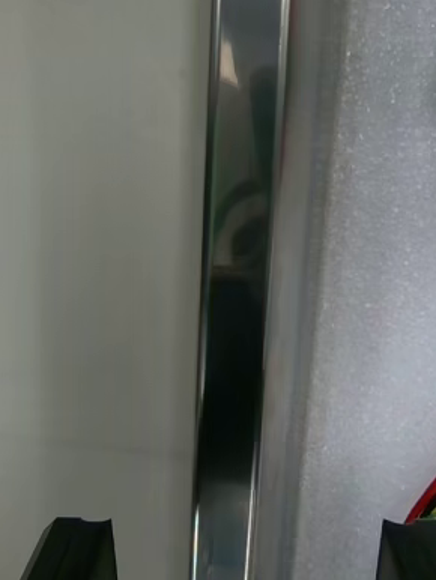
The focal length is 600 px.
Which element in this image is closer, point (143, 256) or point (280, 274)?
point (280, 274)

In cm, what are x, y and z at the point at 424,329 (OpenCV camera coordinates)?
(4.2, 0.8, 12.0)

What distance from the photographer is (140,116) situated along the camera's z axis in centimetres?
12.2

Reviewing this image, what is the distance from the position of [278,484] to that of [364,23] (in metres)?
0.096

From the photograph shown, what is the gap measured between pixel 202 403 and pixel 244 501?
21 millimetres

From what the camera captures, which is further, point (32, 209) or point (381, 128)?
point (32, 209)

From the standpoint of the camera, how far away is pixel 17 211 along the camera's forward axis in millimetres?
133

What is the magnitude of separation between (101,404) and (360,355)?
63mm

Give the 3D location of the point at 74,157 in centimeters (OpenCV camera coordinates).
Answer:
(-3.1, -2.9, 12.7)

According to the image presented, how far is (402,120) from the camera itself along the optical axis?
10.9 centimetres

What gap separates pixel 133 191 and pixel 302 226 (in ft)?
0.126

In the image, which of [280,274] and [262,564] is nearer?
[280,274]

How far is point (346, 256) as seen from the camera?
118 mm

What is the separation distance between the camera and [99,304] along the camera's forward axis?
0.450ft

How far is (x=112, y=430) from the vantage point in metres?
0.147

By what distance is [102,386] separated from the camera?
14.4cm

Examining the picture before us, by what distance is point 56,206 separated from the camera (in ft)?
0.430

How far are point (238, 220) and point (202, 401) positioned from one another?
33 millimetres

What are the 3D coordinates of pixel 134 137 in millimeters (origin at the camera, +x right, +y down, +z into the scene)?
(-17, -32, 123)

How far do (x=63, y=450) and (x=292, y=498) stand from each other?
5.7 centimetres

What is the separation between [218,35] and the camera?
0.288 feet
